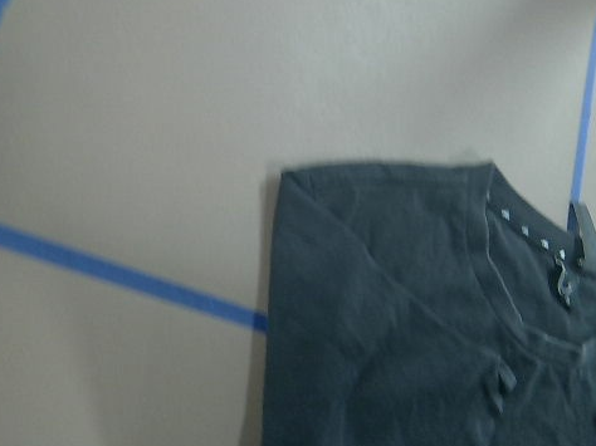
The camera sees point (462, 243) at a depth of 15 in.
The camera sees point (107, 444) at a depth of 11 in.
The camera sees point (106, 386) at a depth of 11 in.
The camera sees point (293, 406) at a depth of 12 in.
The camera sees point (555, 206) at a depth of 17 in.
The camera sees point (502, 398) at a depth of 15 in.
